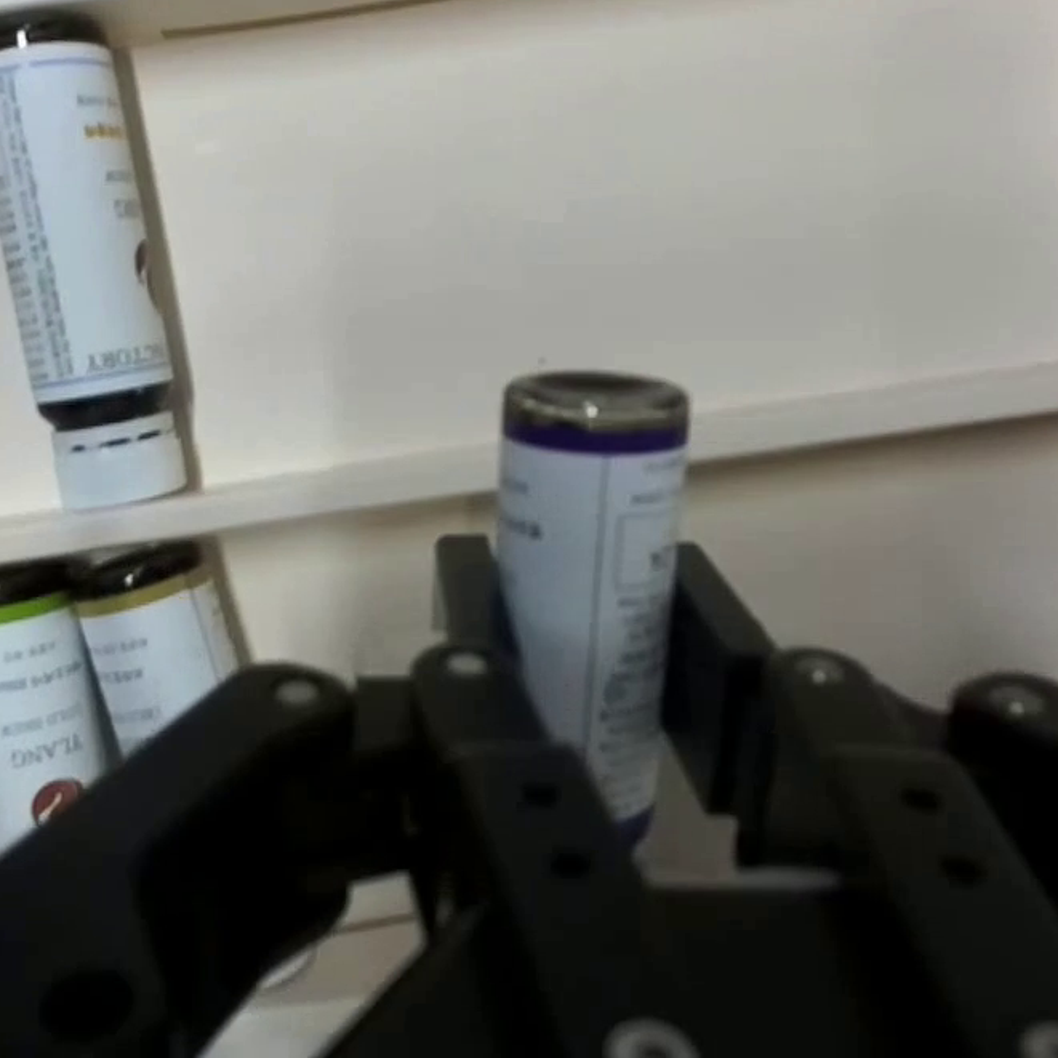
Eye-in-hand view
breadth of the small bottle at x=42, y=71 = 23 mm
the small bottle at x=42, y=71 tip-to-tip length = 81 mm
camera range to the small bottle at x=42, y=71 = 189 mm
